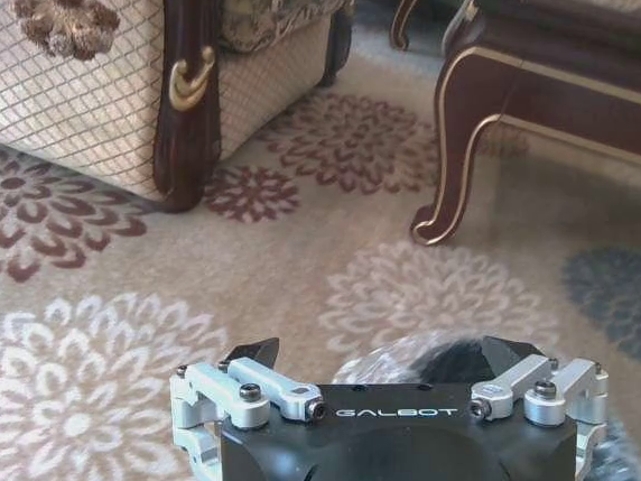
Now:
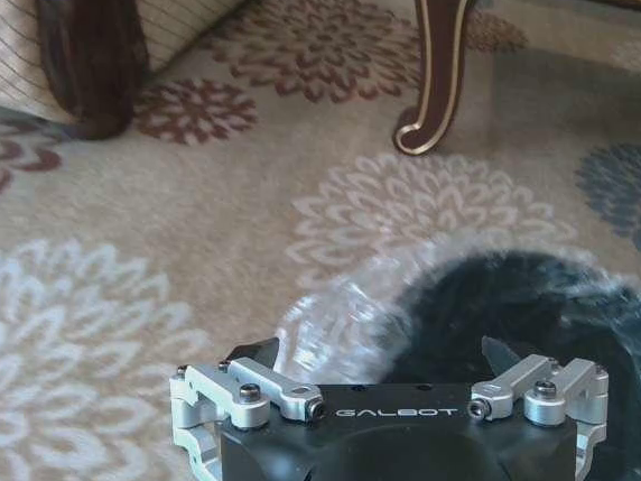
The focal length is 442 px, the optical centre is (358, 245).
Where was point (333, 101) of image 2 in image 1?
[363, 192]
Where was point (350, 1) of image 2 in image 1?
[381, 104]
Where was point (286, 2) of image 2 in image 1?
[328, 102]
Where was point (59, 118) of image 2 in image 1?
[154, 197]
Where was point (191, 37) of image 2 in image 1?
[252, 132]
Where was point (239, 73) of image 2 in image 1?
[287, 163]
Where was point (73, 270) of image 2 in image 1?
[154, 319]
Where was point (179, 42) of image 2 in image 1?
[244, 137]
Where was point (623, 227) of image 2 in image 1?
[598, 320]
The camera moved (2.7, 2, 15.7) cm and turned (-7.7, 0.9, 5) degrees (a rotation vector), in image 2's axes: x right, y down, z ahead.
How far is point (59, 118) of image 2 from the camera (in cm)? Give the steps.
In image 1: (154, 197)
Lens distortion: small
Corrected for the turn = (154, 197) rotated by (7.7, -0.9, -5) degrees = (135, 154)
Disparity in x = 135 - 59 = 76 px
Pixels from centre = 135 - 358 = -223 px
Depth = (focal length * move right - pixels from centre * move ahead) / disparity = (442 * 2.7 - (-223) * 15.7) / 76 = (1193.4 - (-3501.1)) / 76 = 4694.5 / 76 = 61.8 cm
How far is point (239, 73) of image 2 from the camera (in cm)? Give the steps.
In image 1: (287, 163)
Lens distortion: small
Corrected for the turn = (287, 163) rotated by (7.7, -0.9, -5) degrees = (268, 107)
Disparity in y = 107 - 73 = 34 px
Pixels from centre = 107 - 245 = -138 px
Depth = (focal length * move down - pixels from centre * move ahead) / disparity = (442 * 2 - (-138) * 15.7) / 34 = (884 - (-2166.6)) / 34 = 3050.6 / 34 = 89.7 cm
